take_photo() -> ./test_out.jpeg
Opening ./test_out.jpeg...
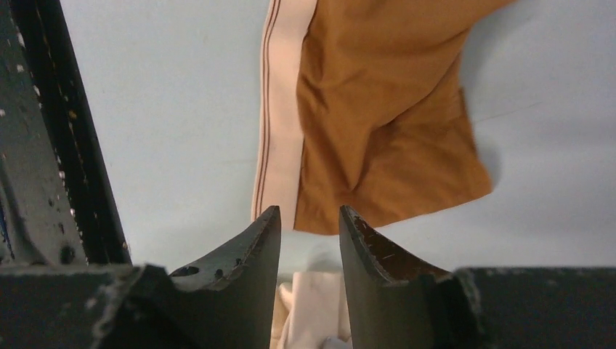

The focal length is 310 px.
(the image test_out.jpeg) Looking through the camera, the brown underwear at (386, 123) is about 23.7 centimeters away.
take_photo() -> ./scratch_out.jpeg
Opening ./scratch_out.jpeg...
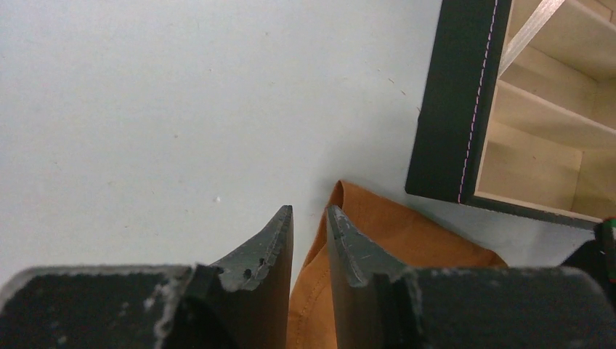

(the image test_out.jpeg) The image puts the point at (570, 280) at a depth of 3.4 centimeters.
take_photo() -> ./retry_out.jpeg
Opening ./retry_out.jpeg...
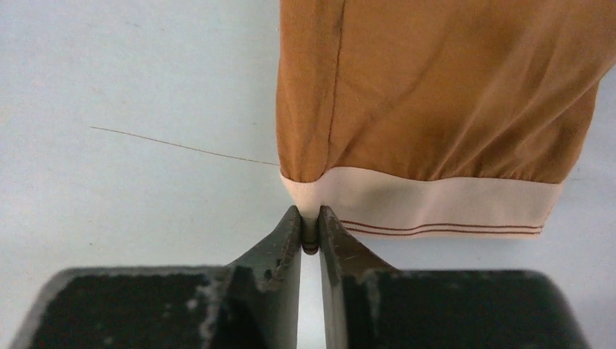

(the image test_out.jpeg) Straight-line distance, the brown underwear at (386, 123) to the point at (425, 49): 5.8 centimeters.
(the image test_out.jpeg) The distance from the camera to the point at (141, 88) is 24.1 centimeters.
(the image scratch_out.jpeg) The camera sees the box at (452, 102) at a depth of 17.6 centimeters.
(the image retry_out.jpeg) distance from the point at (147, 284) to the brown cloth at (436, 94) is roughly 14.1 centimeters
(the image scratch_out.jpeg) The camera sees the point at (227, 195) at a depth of 16.1 centimeters.
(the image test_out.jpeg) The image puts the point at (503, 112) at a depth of 24.9 centimeters.
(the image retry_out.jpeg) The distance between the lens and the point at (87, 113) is 11.8 centimeters.
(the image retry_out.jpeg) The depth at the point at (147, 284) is 3.4 centimeters.
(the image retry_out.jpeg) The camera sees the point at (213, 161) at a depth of 13.5 centimeters.
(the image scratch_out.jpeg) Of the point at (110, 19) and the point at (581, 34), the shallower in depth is the point at (110, 19).
